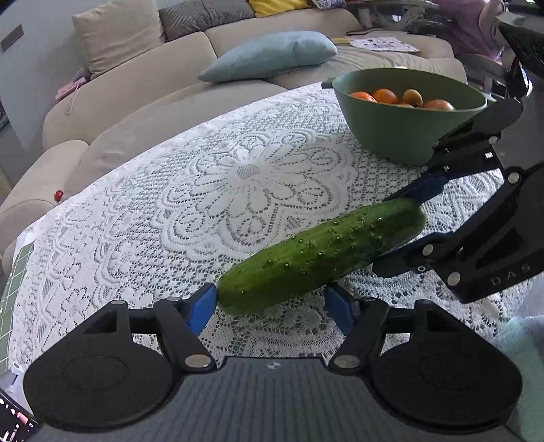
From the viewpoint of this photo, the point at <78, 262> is 10.3 in away.
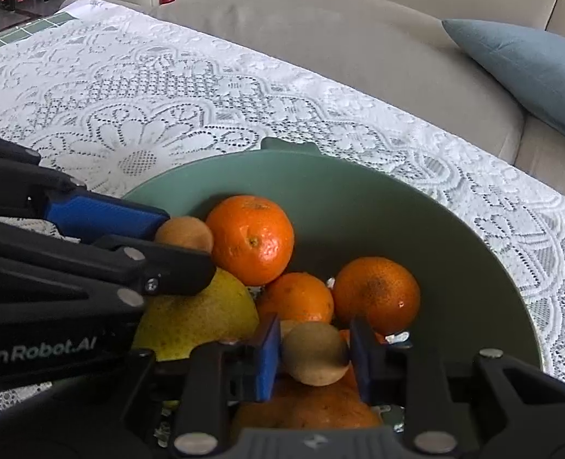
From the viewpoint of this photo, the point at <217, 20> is 25.0 in away.
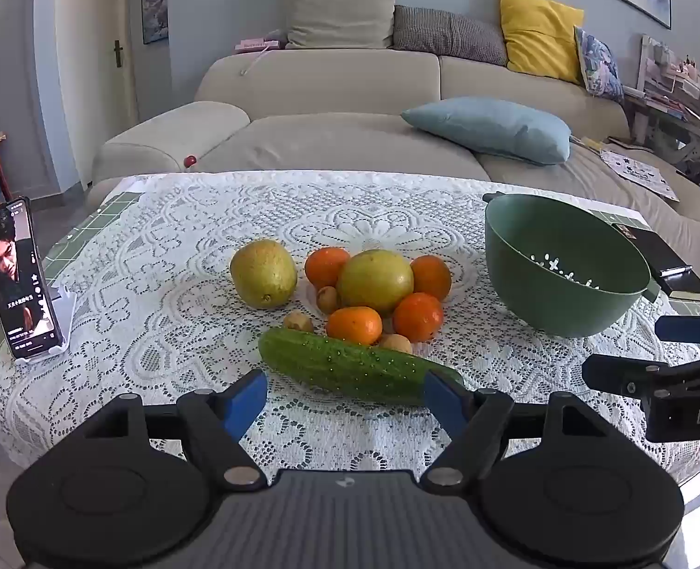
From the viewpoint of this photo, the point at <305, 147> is 29.8 in away.
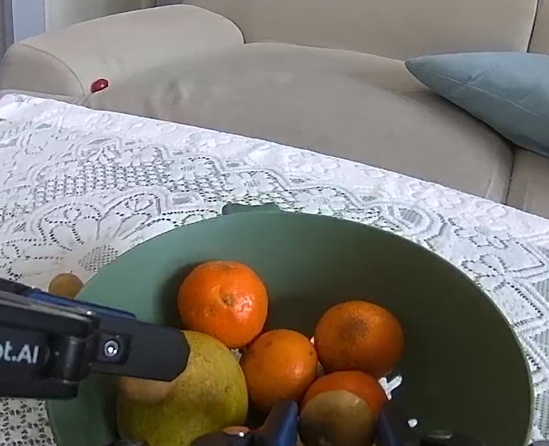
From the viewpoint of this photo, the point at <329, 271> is 10.5 in away.
